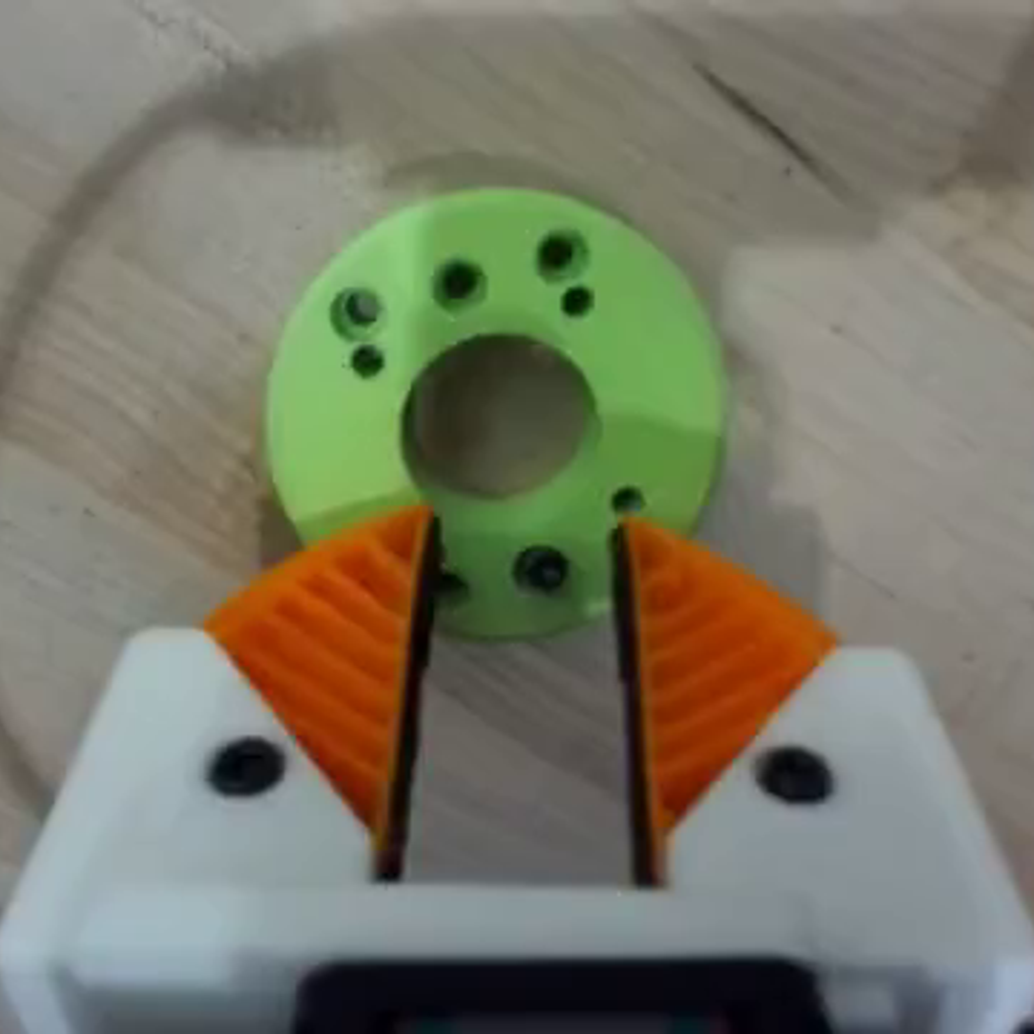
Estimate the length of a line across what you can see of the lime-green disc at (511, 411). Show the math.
Actual span ≈ 9.0 cm
Edges: (310, 284), (692, 525)
Apparent span = √((692 - 310)² + (525 - 284)²) = 452 px
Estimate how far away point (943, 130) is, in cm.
20.4
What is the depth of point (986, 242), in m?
0.211
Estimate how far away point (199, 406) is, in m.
0.213
